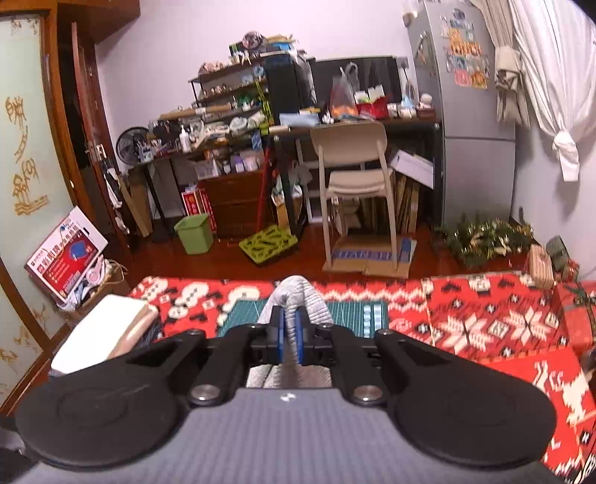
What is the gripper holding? a grey cloth
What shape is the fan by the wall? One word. round
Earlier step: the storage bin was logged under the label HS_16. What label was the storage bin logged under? HS_16
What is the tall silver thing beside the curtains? a fridge
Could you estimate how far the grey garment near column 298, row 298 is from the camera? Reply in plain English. Close to 15 centimeters.
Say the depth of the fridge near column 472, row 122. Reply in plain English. The fridge near column 472, row 122 sits about 116 centimeters away.
